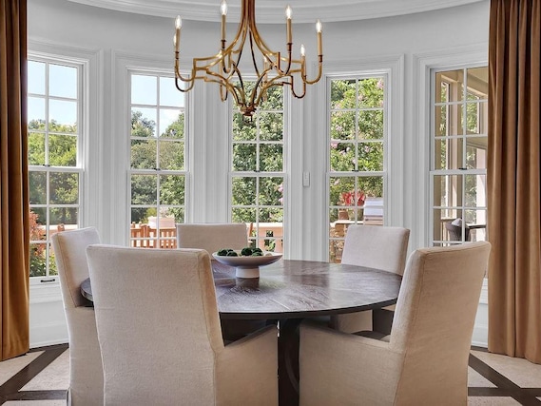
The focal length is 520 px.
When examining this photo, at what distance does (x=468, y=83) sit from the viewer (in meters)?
4.14

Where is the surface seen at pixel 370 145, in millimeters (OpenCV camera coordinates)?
(846, -483, 4425)

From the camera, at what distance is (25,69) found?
11.7 ft

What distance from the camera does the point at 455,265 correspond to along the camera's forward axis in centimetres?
190

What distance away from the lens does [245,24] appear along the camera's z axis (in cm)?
245

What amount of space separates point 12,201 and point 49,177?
0.51 m

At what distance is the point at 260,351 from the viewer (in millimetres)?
2041

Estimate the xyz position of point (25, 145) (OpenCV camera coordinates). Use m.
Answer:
(-1.70, -0.39, 3.56)

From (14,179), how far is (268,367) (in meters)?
2.37

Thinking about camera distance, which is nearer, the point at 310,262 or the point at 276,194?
the point at 310,262

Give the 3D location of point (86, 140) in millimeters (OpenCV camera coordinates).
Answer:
(-1438, -492, 4045)

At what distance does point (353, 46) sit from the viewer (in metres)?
4.36

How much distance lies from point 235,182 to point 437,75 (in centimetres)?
189

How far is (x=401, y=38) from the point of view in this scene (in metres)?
4.26

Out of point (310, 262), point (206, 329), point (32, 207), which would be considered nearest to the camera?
point (206, 329)

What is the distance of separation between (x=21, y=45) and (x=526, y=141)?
139 inches

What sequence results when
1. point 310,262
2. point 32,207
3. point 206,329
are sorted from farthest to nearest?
point 32,207 > point 310,262 > point 206,329

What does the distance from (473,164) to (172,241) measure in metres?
2.53

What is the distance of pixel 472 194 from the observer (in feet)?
13.7

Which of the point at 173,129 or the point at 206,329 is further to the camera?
the point at 173,129

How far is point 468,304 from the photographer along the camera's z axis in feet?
6.65

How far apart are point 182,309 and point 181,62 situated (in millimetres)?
2987
